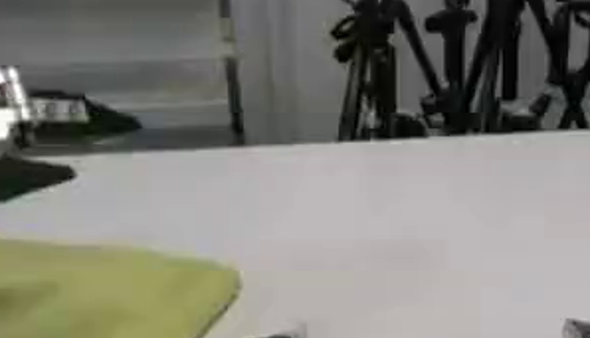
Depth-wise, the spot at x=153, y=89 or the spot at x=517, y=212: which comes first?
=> the spot at x=517, y=212
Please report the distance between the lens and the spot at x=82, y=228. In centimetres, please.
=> 55.4 cm
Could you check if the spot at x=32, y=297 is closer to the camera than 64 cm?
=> yes
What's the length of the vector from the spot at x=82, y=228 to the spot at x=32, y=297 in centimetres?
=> 12.2 cm
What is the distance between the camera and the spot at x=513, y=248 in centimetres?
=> 45.1 cm
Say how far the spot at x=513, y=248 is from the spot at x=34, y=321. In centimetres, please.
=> 30.8 cm
